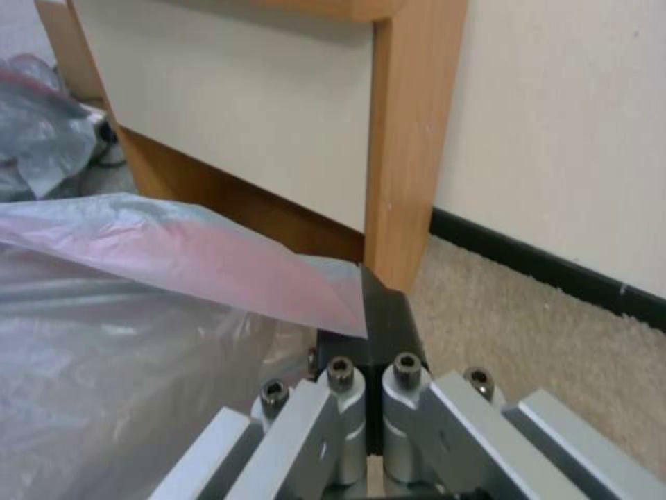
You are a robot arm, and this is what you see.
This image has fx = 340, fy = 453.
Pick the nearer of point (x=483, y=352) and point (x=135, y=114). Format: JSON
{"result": "point (x=135, y=114)"}

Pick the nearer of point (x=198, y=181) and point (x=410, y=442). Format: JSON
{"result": "point (x=410, y=442)"}

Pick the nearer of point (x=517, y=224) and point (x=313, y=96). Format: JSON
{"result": "point (x=313, y=96)"}

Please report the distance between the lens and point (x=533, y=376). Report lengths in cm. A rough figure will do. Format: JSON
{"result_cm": 60}

